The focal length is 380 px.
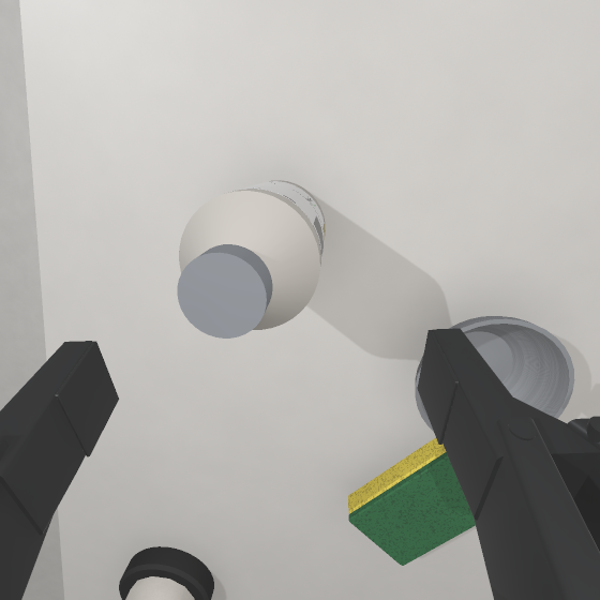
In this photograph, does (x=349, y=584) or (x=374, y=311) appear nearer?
(x=374, y=311)

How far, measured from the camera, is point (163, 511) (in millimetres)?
354

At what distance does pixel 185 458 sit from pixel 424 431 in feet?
0.663

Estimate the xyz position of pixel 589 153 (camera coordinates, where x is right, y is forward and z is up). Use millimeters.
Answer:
(171, 224, 86)

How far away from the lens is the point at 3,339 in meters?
1.331

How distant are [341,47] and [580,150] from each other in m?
0.152

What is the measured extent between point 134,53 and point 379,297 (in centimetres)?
21.6

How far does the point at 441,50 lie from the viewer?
0.700 ft

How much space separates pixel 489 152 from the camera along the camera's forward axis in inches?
9.00

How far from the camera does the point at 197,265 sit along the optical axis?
4.81 inches

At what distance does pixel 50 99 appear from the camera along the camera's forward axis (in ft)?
0.786

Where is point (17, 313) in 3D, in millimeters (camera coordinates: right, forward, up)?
(-958, 1290, -45)

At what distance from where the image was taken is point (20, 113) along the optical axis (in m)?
1.068

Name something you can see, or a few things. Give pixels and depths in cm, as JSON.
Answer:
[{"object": "sponge", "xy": [413, 505], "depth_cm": 29.3}, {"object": "bottle", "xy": [239, 273], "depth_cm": 12.2}]

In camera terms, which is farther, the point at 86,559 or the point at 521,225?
the point at 86,559

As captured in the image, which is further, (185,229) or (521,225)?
(521,225)

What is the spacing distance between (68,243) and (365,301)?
0.216 m

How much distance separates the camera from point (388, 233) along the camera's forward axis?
0.250 meters
